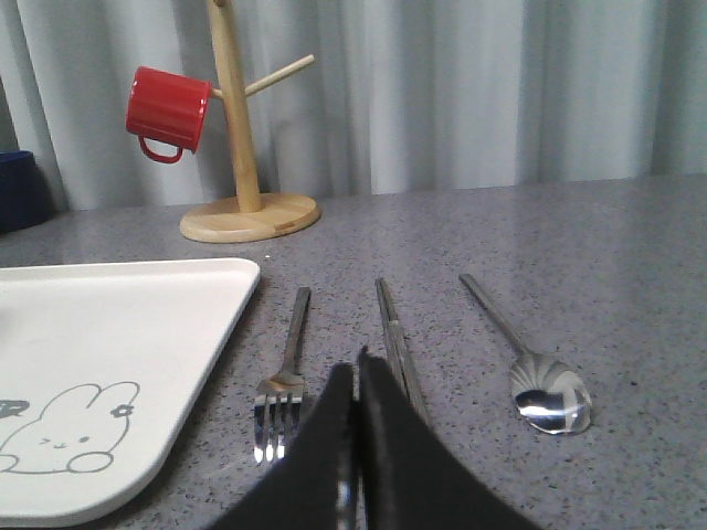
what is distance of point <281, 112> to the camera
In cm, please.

64.1 centimetres

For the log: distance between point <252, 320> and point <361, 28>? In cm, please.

37.8 centimetres

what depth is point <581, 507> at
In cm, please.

21.2 centimetres

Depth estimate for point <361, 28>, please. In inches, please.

23.7 inches

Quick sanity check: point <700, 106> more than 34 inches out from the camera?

No

